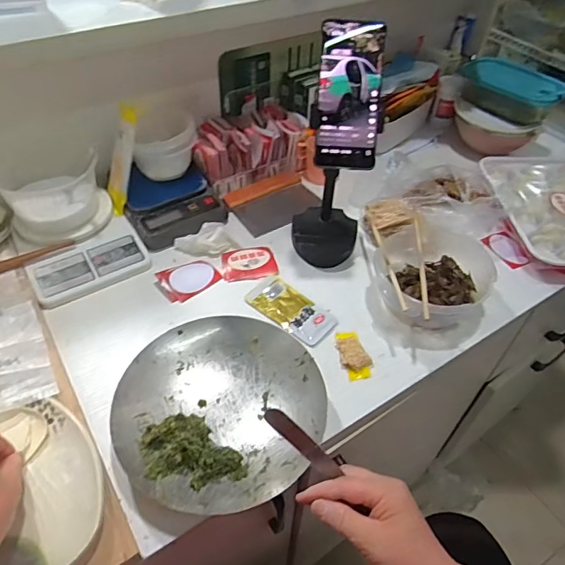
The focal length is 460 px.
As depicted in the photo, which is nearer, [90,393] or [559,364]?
[90,393]

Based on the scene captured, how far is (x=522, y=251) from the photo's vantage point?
2.368 ft

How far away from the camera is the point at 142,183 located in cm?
76.7

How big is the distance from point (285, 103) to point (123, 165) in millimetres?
348

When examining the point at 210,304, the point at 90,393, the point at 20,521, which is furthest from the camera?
the point at 210,304

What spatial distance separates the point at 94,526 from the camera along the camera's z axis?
404mm

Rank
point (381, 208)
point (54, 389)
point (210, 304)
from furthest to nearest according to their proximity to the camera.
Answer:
point (381, 208) → point (210, 304) → point (54, 389)

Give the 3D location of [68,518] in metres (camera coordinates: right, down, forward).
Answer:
(-0.193, 0.213, 0.418)

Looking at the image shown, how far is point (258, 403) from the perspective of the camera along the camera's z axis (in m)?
0.534

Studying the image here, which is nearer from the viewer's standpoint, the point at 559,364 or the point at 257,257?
the point at 257,257

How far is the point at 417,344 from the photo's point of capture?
0.604 m

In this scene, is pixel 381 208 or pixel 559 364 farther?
pixel 559 364

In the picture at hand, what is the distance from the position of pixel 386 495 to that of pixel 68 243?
1.797 feet

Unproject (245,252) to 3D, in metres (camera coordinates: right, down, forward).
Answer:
(-0.057, -0.045, 0.708)

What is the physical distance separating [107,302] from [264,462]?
31.9 cm

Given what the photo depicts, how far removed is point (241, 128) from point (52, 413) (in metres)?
0.565

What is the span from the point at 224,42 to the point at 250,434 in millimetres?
597

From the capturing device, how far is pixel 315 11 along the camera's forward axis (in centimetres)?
75.2

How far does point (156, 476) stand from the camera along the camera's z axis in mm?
456

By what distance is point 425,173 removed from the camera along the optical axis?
78.9 cm

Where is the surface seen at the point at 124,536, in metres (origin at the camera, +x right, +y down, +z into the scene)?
(-0.145, 0.234, 0.428)

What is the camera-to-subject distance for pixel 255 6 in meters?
0.683

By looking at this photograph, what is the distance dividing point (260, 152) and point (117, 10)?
290 mm
